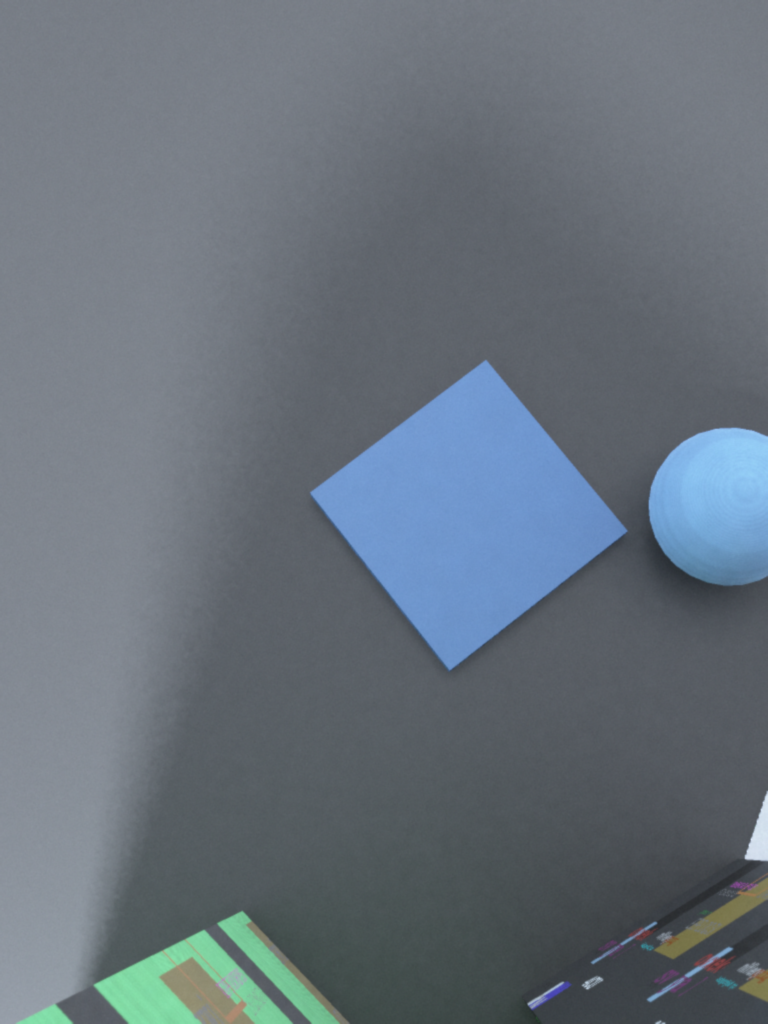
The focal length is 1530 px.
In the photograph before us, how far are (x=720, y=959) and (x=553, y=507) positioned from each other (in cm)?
13.5

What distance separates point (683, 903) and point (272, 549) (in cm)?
12.4

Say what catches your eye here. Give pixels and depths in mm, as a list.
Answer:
- tile (468, 515): 365 mm

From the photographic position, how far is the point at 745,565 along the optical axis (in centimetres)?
33.8

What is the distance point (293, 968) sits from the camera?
0.341 meters

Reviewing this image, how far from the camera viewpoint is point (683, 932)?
0.981ft

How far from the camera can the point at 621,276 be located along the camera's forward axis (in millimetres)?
381

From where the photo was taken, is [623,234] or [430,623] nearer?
[430,623]

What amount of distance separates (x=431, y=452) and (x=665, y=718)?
0.084 m

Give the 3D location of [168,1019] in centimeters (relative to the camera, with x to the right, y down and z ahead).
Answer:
(-2.8, 6.5, 19.6)

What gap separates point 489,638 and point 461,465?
1.66 inches

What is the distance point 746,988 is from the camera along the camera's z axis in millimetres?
222

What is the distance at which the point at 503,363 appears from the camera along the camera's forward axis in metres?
0.377

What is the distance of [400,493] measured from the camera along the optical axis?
366 mm

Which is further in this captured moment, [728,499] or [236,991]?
[728,499]

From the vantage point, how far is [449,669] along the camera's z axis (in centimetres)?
35.7

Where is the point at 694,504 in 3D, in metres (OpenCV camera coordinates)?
(0.068, -0.002, 0.336)

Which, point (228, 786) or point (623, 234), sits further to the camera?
point (623, 234)
